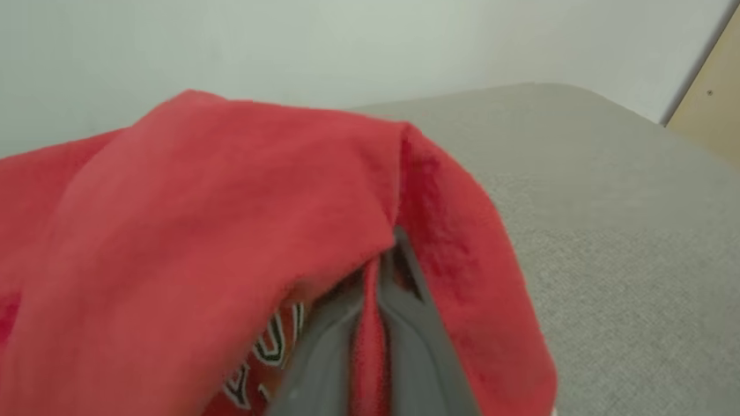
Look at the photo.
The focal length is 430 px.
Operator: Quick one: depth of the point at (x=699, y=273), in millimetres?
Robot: 281 mm.
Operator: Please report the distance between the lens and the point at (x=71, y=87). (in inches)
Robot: 14.5 in.
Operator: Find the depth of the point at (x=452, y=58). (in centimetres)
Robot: 60.9 cm.
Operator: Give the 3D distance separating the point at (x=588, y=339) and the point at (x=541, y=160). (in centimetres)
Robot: 21.0 cm.
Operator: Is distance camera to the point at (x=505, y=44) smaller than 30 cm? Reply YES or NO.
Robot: NO.
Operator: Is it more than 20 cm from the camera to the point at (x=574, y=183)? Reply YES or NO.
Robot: YES.
